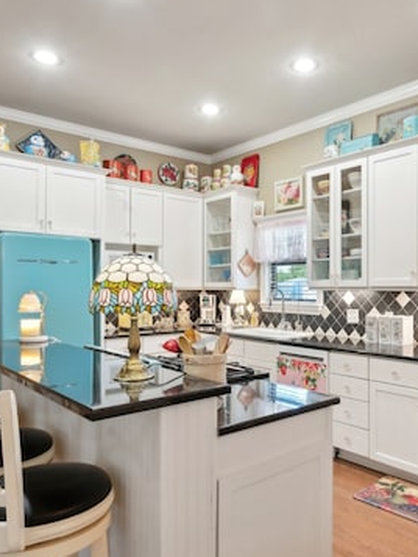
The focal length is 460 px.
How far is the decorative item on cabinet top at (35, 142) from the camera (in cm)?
405.5
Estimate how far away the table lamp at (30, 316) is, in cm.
293.0
